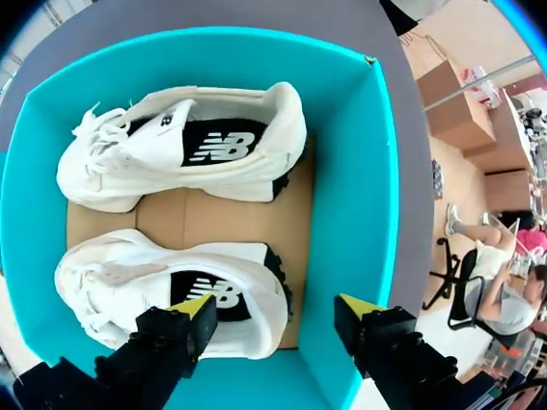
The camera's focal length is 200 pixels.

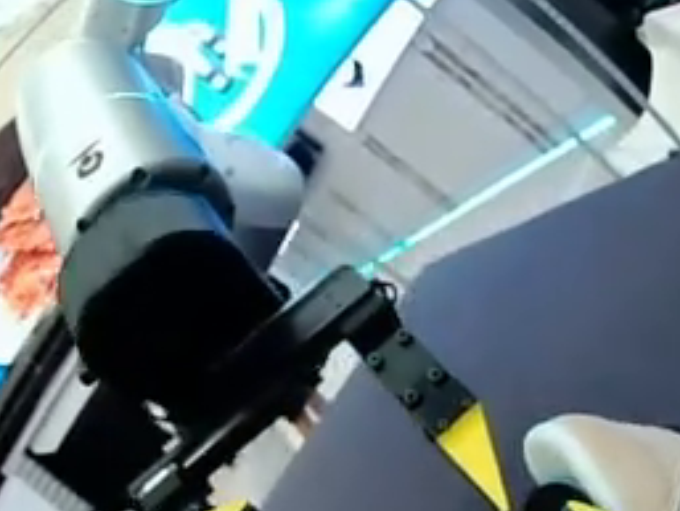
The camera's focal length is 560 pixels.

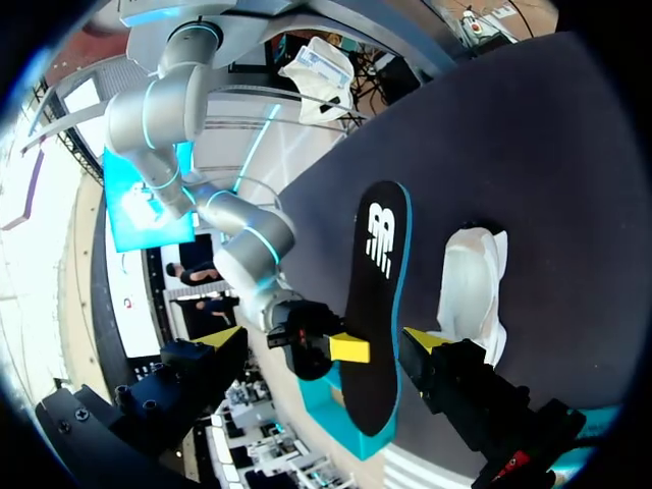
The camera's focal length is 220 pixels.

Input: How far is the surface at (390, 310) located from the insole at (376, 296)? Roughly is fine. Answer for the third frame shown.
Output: roughly 19 millimetres
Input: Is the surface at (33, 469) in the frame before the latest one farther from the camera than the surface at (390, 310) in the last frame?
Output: yes
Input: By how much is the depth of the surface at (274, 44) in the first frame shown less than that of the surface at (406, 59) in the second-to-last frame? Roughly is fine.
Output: 3845 millimetres
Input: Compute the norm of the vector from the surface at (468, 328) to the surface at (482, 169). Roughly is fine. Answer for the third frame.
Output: roughly 251 millimetres
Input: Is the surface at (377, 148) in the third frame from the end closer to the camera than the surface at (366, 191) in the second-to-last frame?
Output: yes
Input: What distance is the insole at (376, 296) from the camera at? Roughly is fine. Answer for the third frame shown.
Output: roughly 175 millimetres
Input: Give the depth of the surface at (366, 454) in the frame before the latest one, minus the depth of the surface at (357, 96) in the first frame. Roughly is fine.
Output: 508 millimetres
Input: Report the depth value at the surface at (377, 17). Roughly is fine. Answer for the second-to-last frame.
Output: roughly 1385 millimetres
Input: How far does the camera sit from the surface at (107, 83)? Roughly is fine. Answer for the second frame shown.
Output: roughly 299 millimetres
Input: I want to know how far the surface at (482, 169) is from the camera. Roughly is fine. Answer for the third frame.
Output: roughly 266 millimetres
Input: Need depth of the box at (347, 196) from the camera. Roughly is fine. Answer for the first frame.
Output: roughly 155 millimetres
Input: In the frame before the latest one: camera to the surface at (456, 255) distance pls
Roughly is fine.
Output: roughly 899 millimetres
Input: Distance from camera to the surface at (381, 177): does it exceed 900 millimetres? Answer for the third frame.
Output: no
